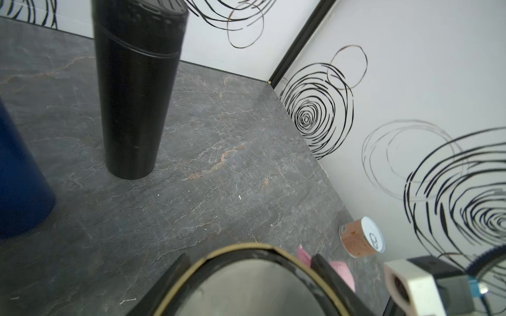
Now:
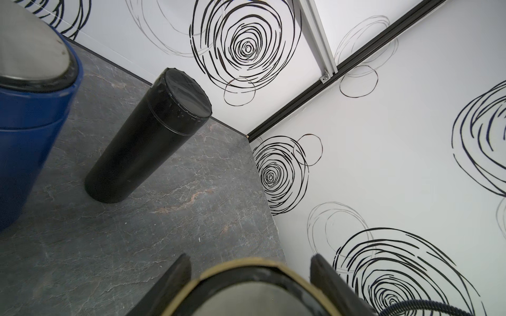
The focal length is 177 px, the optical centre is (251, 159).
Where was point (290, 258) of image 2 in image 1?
[347, 199]
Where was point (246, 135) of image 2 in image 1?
[267, 81]
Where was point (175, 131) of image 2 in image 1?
[148, 52]
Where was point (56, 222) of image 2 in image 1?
[90, 206]
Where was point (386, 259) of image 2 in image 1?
[486, 171]
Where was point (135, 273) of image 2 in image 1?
[181, 239]
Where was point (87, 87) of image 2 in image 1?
[81, 71]
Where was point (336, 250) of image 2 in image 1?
[407, 177]
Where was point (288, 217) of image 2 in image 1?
[336, 156]
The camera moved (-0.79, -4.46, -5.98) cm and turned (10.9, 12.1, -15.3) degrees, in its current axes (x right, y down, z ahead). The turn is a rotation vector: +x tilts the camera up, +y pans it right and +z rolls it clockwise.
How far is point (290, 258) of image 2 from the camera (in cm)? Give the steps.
Same point in image 1: (347, 199)
Lens distortion: small, but non-square pixels can throw off triangulation
Estimated depth: about 64.6 cm
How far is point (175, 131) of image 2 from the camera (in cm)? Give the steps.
Same point in image 1: (148, 52)
Lens distortion: small, but non-square pixels can throw off triangulation
Estimated depth: about 19.1 cm
